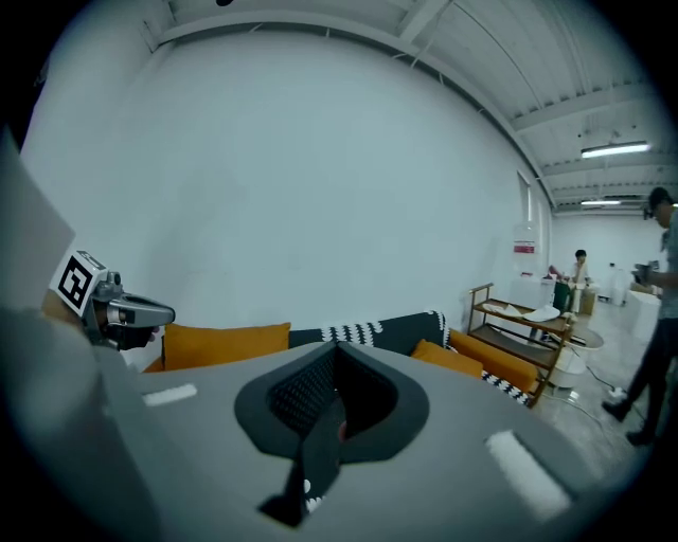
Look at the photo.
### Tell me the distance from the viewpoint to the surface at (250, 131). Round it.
About 55 cm.

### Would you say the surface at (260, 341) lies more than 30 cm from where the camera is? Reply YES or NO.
YES.

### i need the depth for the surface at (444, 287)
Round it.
About 94 cm.

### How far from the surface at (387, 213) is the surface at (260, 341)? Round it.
About 80 cm.

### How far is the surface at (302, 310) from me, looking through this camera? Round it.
About 70 cm.

